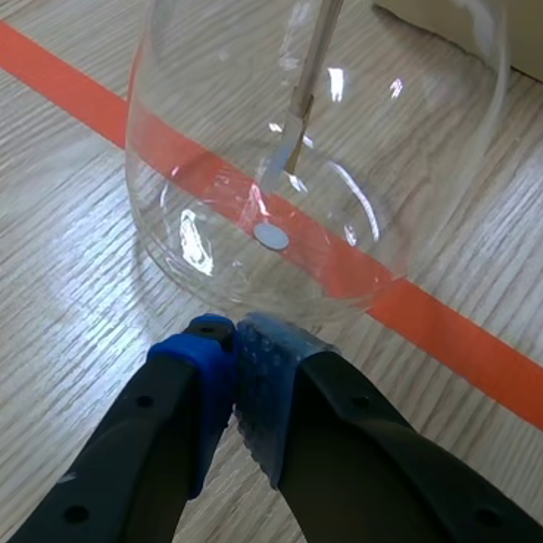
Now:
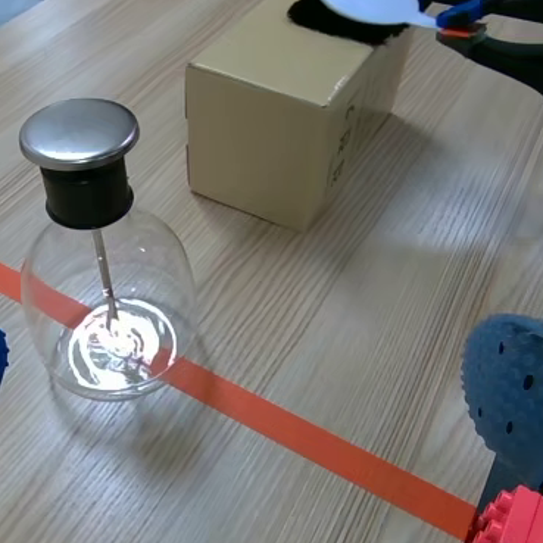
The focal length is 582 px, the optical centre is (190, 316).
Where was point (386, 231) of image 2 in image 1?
out of view
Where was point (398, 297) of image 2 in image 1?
out of view
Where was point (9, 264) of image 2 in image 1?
[72, 62]
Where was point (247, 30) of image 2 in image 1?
out of view
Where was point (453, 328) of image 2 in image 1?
out of view
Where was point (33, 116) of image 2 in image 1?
out of view
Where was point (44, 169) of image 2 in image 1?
out of view
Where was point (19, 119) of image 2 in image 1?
out of view
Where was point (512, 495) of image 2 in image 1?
out of view
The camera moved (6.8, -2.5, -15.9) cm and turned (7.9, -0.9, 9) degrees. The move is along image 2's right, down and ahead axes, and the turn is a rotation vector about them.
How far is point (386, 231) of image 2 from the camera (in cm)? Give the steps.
In image 1: out of view, so can't triangulate
Depth by eye ≈ 40.7 cm
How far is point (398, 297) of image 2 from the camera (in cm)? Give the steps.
In image 1: out of view, so can't triangulate
Depth by eye ≈ 37.0 cm
